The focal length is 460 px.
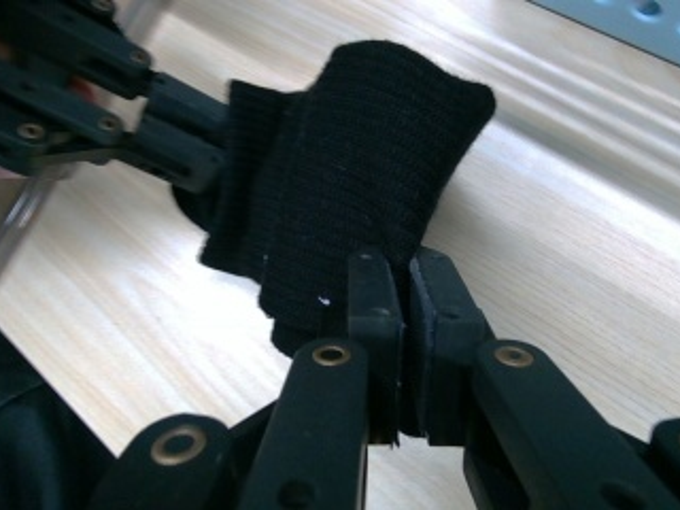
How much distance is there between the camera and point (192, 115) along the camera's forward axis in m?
0.174

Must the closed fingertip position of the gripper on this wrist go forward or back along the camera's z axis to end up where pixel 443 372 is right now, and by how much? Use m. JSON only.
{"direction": "back", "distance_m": 0.038}

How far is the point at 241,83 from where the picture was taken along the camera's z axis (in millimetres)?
164

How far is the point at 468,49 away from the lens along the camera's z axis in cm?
17.8

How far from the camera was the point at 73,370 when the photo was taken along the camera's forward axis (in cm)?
21.6

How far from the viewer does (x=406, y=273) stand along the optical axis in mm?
99

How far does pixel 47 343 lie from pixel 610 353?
24.0 cm

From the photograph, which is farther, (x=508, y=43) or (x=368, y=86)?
(x=508, y=43)

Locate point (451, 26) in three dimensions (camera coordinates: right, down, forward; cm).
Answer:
(4.5, -9.1, 18.1)

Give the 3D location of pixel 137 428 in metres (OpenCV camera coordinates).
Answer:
(-0.087, 0.075, 0.201)

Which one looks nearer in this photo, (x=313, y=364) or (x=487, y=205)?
(x=313, y=364)

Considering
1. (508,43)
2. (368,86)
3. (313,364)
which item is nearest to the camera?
(313,364)

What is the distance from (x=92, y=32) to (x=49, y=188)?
104mm

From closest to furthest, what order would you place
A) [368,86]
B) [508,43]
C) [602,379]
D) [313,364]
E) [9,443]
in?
[313,364], [368,86], [602,379], [508,43], [9,443]

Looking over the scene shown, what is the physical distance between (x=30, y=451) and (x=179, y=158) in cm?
16.7

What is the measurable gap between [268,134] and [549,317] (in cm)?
11.7

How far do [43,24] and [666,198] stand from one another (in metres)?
0.215

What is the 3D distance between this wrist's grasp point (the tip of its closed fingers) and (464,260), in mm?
64

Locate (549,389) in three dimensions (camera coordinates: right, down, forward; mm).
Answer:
(28, 18, 60)

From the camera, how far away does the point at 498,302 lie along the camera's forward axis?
0.161 meters

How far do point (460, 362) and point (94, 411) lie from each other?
0.638 ft

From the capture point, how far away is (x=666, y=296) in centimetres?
14.5

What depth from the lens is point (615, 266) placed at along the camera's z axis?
0.151 metres

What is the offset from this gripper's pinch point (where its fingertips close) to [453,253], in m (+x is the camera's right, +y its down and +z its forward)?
(0.029, -0.007, 0.056)

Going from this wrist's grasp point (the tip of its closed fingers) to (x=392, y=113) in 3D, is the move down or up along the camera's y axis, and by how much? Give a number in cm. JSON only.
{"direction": "up", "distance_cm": 3.8}

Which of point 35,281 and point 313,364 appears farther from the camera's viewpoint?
point 35,281

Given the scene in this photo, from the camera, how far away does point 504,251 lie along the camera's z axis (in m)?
0.163
